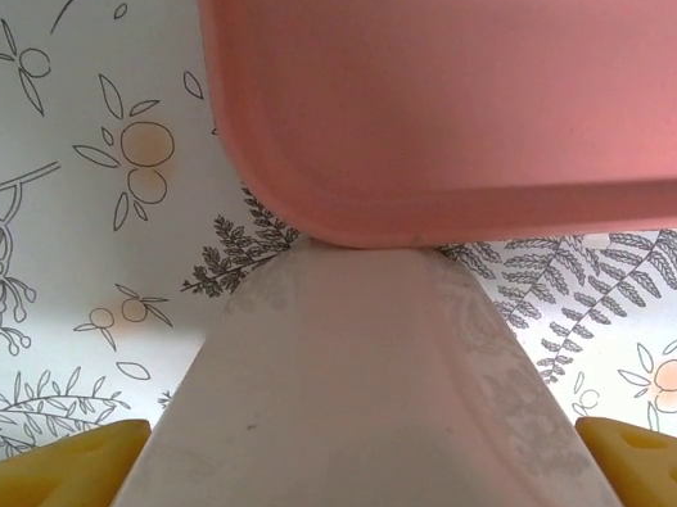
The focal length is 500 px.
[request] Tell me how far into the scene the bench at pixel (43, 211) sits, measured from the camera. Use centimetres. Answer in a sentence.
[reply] The bench at pixel (43, 211) is at a depth of 12.6 cm.
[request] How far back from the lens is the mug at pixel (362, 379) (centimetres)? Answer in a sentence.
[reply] The estimated depth of the mug at pixel (362, 379) from the camera is 7.4 cm.
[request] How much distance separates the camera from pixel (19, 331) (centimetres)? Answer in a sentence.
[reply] Measured from the camera, pixel (19, 331) is 13.4 cm away.
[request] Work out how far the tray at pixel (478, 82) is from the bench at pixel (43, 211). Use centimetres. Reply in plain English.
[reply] Straight-line distance, the tray at pixel (478, 82) to the bench at pixel (43, 211): 11.1 cm.
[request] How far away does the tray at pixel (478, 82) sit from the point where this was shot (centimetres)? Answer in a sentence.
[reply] By my estimate, the tray at pixel (478, 82) is 11.6 cm from the camera.
